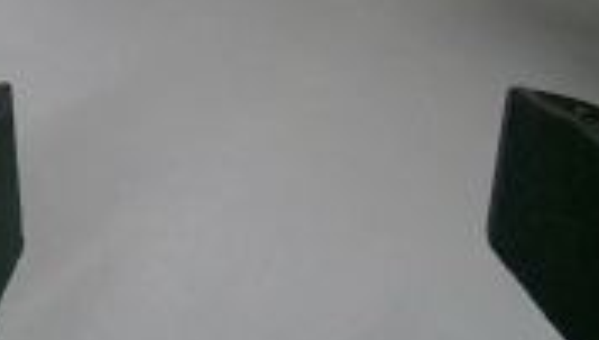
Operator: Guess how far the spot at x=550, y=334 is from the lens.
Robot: about 24.4cm
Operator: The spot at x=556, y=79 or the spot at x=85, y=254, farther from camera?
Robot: the spot at x=556, y=79
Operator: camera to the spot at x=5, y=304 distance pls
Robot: about 15.2cm
